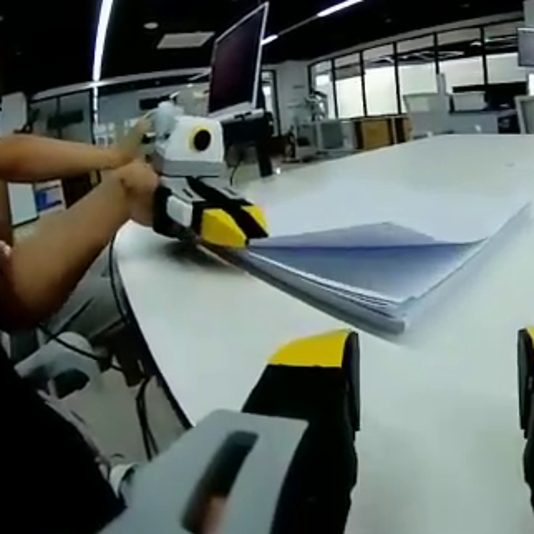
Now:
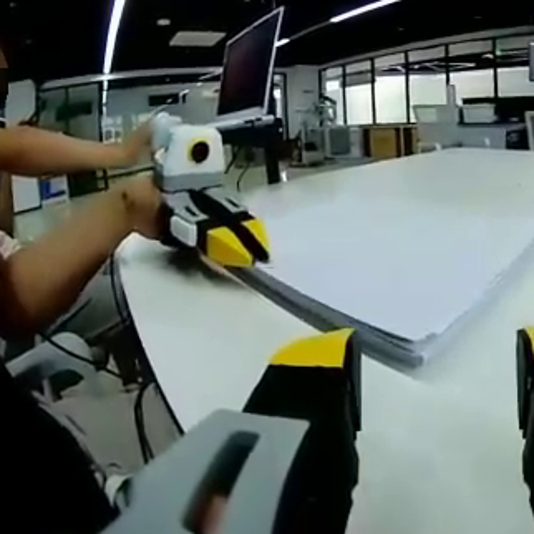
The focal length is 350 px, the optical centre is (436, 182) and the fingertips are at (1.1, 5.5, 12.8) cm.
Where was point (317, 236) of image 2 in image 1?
[311, 217]
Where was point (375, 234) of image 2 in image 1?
[365, 213]
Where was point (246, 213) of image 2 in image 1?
[243, 200]
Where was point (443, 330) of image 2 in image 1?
[425, 293]
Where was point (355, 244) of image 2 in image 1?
[345, 223]
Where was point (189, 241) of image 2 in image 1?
[185, 221]
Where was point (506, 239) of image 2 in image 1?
[495, 212]
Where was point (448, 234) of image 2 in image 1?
[436, 210]
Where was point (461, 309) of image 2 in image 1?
[447, 272]
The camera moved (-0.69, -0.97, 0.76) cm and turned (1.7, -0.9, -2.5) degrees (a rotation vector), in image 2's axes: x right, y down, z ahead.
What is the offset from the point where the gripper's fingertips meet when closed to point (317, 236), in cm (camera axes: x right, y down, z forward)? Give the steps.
Same point in image 1: (311, 217)
Lens distortion: too large to triangulate
Depth by eye: about 34.1 cm
Right of the camera: about -12.1 cm
Down from the camera: about 5.5 cm
Offset = (right, down, depth) - fingertips = (-12.1, 5.5, 34.1) - (1.1, 5.5, 12.8) = (-13.2, 0.0, 21.3) cm
Would closing now pinch that exact spot? no
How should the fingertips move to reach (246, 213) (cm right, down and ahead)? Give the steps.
Same point in image 1: (243, 200)
Lens distortion: too large to triangulate
Depth by eye: about 29.2 cm
Right of the camera: about -17.8 cm
Down from the camera: about 2.9 cm
Offset = (right, down, depth) - fingertips = (-17.8, 2.9, 29.2) - (1.1, 5.5, 12.8) = (-18.9, -2.6, 16.4) cm
Would closing now pinch that exact spot? no
